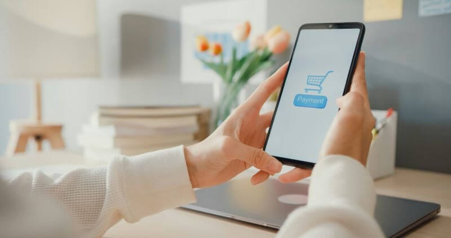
the depth at the smartphone? Close to 88 cm.
What depth would a depth sensor at the camera report for the pen at (381,123)? 108 cm or so.
Is it the bouquet of tulips or the pen holder that's farther from the camera? It's the bouquet of tulips.
Calculate the distance from the bouquet of tulips at (241,64) to the smartphone at (313,90). 45 cm or so.
Tell me how far into the scene the spot at (145,120) sits, measured from the camera. I'd say 124 cm.
Camera distance of the spot at (64,12)? 161 cm or so.
Report the depth value at the spot at (349,199). Close to 67 cm.
Can you tell how far the spot at (447,29) is from the camera? 109 cm, roughly.
